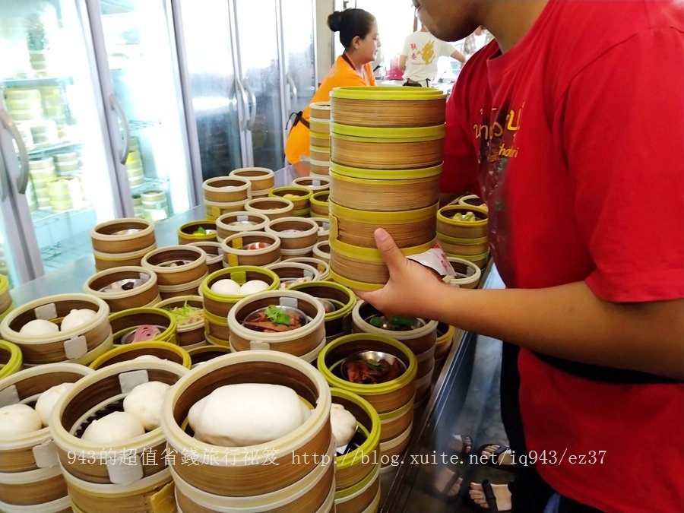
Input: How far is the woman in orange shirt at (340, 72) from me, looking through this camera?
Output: Approximately 249.8cm
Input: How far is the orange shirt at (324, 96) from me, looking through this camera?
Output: Approximately 246.2cm
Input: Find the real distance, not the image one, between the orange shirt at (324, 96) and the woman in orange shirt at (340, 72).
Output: Approximately 12.1cm
